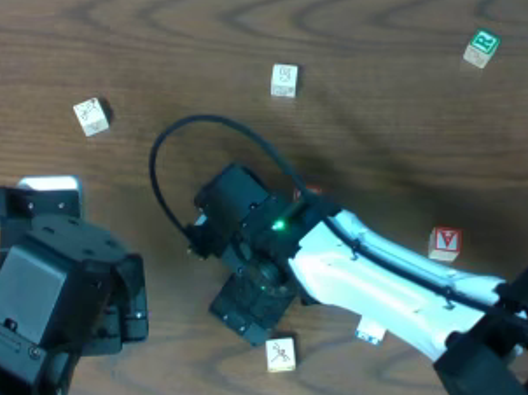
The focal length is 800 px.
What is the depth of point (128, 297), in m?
0.584
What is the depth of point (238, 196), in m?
0.701
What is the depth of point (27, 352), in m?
0.430
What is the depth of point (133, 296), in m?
0.584
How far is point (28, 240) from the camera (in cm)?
42.4
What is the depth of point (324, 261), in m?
0.596
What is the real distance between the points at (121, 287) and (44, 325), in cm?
15.3
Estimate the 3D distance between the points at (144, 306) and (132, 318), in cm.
1.3
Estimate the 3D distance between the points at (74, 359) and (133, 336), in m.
0.095
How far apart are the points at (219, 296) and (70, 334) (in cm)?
37.4
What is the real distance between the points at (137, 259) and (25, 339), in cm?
16.1
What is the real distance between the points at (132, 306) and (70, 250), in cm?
15.8
